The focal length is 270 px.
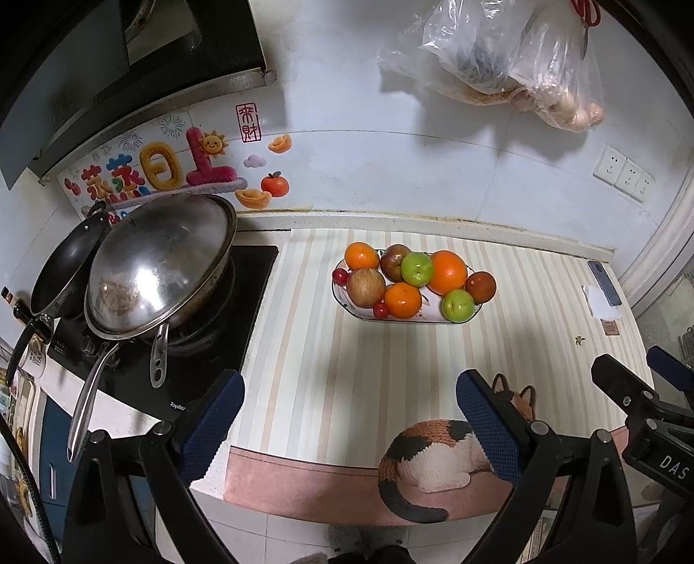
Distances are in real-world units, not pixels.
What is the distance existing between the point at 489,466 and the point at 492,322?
25.8cm

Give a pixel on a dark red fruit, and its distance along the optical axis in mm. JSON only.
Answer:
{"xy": [480, 287], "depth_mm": 400}

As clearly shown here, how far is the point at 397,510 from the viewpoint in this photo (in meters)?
0.270

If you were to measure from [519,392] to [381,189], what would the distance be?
46.2 cm

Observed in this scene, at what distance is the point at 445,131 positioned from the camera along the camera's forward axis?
0.384 metres

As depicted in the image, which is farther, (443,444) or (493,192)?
(493,192)

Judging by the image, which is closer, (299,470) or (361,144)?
(299,470)

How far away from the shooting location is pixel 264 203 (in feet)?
1.806

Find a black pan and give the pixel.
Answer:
[69, 264]

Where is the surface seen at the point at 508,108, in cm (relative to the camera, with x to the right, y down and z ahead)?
(27.9, -32.3, 31.5)

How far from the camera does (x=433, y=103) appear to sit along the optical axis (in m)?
0.343

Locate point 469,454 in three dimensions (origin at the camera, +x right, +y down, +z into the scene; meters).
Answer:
(0.178, 0.236, 0.312)

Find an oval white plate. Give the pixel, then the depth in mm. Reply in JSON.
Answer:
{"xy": [347, 304], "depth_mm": 445}

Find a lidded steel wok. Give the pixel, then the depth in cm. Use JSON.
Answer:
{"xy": [160, 264], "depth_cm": 30.1}

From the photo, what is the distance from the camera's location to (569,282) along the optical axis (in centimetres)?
49.4

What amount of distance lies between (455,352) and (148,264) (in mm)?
491

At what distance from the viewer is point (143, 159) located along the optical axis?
423 mm

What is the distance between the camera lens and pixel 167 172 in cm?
46.5

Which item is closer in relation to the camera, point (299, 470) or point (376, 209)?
point (299, 470)

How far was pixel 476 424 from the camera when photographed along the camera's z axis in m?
0.088

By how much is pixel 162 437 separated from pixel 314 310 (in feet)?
1.328

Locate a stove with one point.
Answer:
(181,347)
